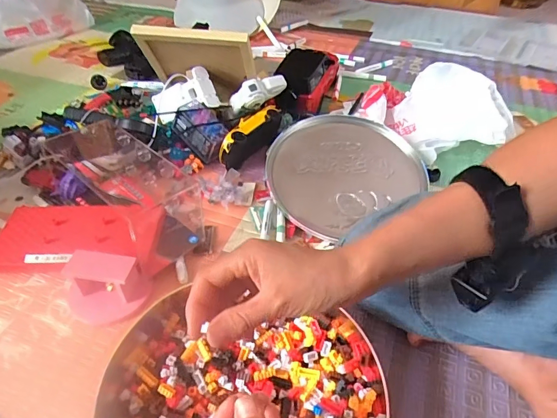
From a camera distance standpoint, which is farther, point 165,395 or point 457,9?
point 457,9

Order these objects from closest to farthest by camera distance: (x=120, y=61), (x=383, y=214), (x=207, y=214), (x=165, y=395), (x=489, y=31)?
(x=165, y=395) → (x=383, y=214) → (x=207, y=214) → (x=120, y=61) → (x=489, y=31)

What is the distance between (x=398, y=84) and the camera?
98.1 cm

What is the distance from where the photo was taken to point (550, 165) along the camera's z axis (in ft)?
0.930

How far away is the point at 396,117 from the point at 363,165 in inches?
6.41

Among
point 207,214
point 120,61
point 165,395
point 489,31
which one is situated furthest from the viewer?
point 489,31

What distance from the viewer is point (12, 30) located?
1077mm

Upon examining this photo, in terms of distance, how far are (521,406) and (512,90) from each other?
81.0 cm

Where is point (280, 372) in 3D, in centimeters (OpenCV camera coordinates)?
(0.2, 16.1, 39.7)

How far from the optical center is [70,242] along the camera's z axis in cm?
51.7

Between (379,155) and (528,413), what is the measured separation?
15.49 inches

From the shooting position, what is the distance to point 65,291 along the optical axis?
1.602 feet

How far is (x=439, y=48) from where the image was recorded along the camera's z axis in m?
1.142

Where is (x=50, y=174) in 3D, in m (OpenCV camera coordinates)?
(-0.349, -0.052, 0.618)

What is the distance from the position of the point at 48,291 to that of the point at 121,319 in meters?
0.112

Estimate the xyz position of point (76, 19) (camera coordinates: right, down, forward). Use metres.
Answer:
(-0.621, -0.581, 1.243)

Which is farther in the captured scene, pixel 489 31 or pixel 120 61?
pixel 489 31

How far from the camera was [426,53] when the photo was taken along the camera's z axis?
1.122m

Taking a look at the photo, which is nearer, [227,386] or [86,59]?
[227,386]

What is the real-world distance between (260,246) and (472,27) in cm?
125.9

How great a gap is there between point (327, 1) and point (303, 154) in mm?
1091

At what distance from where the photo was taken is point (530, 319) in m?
0.348

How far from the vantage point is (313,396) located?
389mm
